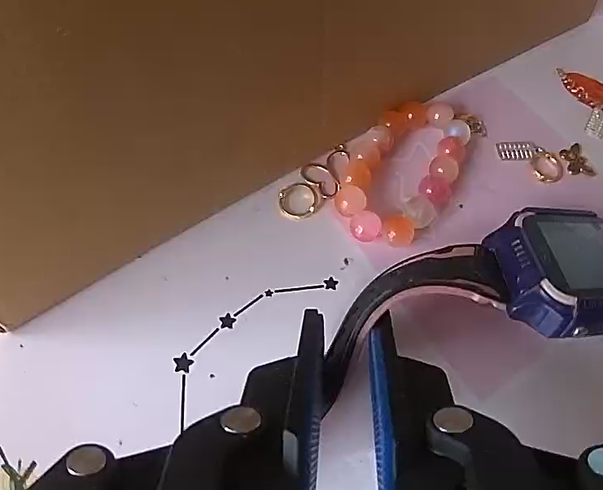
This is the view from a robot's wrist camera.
The camera sees the blue smartwatch at column 576, row 273 at a depth of 4.8 inches.
The cardboard box at column 181, row 28 has a depth from the camera of 3.9 inches.
Seen from the camera, the spot at column 141, row 254 lies at a depth of 6.0 inches.
The Euclidean distance from the cardboard box at column 181, row 28 to the blue smartwatch at column 576, row 273 measures 4.6 inches.
As far as I can tell, the spot at column 139, row 357 is 5.4 inches from the camera.
From the lens, the spot at column 546, row 276 is about 4.7 inches away.
